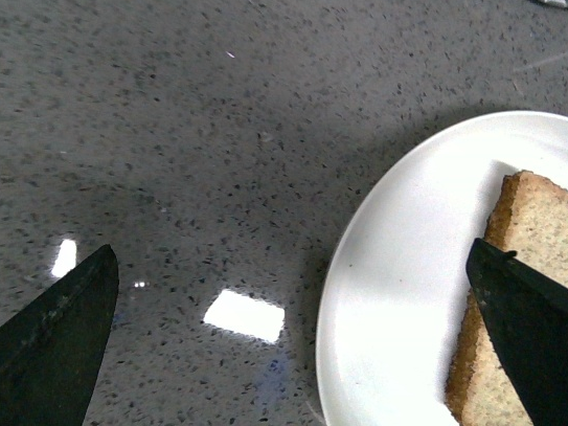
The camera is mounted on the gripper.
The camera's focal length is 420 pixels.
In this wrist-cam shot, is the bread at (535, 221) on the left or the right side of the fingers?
Right.
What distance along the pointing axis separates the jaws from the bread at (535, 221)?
6.3cm.
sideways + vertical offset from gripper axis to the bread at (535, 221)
11.0cm to the right and 3.4cm down.
